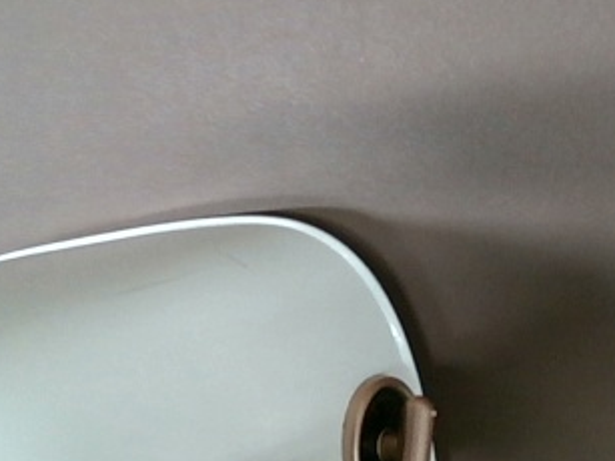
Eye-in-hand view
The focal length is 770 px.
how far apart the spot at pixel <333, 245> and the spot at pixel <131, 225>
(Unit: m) ~0.102 m
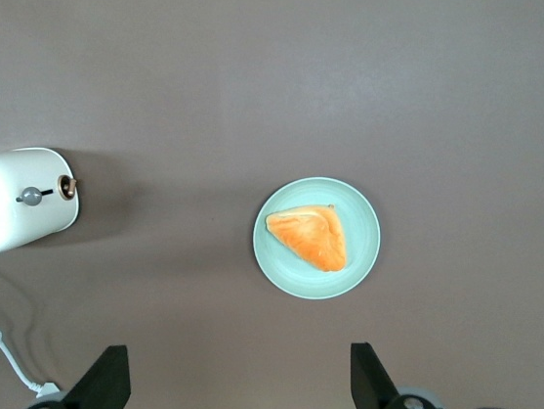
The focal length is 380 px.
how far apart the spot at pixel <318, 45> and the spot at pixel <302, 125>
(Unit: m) ~0.118 m
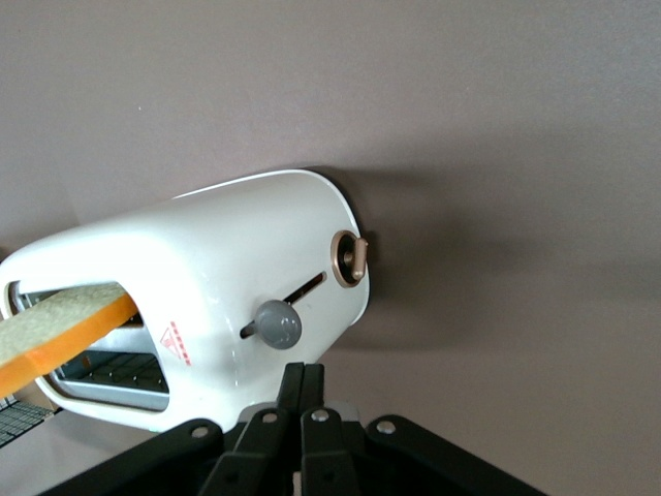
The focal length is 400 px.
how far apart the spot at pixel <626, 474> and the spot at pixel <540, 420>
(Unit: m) ~0.061 m
